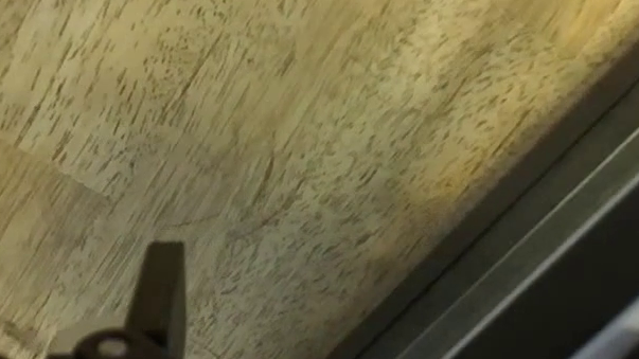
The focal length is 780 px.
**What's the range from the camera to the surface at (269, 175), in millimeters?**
About 331mm from the camera.

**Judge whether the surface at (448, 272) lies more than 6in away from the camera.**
Yes.

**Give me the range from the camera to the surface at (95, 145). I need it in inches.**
Depth: 12.4in.

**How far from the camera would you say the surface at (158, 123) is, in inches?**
Close to 12.4in.

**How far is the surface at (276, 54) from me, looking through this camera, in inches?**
Looks like 12.2in.

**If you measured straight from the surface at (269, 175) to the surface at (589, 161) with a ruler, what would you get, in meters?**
approx 0.125m

